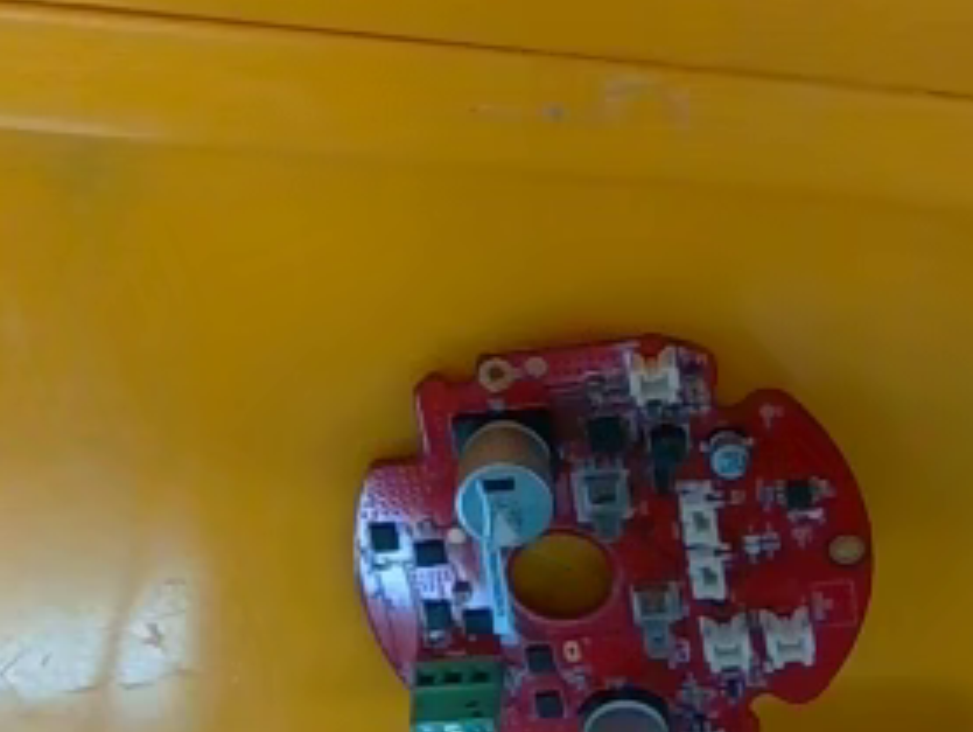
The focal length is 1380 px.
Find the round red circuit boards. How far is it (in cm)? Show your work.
Position in the image: (607, 555)
Edges: (371, 468), (845, 661)
Span in the image = √((845 - 371)² + (661 - 468)²) = 512 px
Physical span ≈ 9.3 cm
Distance from the camera = focal length × physical span / span in the image = 1380 × 9.3 / 512 = 25.1 cm
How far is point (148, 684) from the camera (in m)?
0.264
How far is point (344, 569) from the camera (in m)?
0.256
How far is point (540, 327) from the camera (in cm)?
24.1
